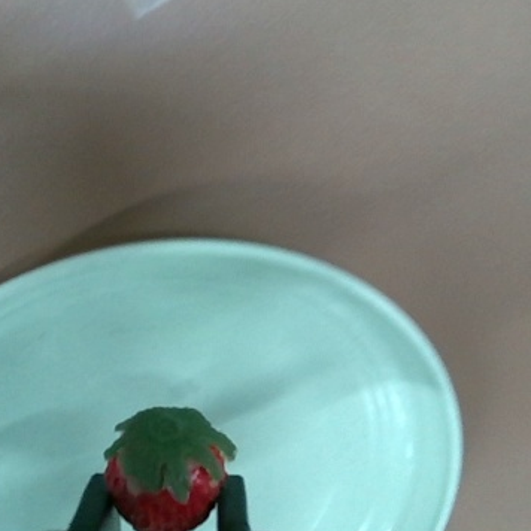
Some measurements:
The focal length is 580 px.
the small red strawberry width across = 0.033 m
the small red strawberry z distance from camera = 0.148 m
